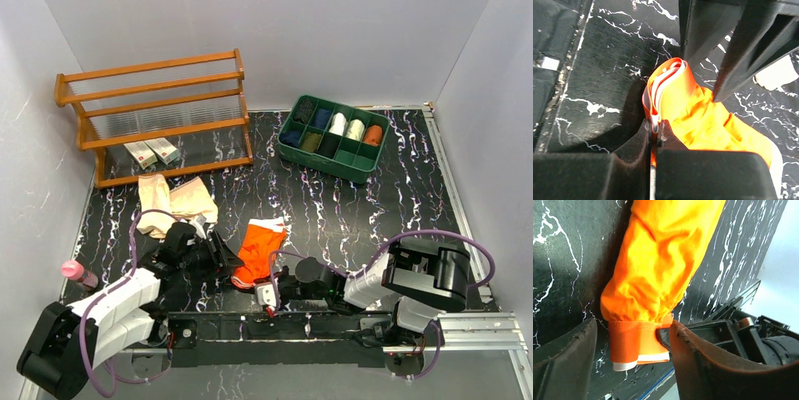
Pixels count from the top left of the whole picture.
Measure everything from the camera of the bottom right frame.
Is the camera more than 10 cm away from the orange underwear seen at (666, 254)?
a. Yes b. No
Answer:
a
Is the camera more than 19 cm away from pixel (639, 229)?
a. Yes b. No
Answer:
b
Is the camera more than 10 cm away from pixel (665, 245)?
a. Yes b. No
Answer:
a
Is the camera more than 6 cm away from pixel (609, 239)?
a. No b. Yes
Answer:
b
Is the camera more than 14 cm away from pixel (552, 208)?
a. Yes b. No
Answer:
b
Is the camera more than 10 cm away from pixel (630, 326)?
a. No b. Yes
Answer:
b
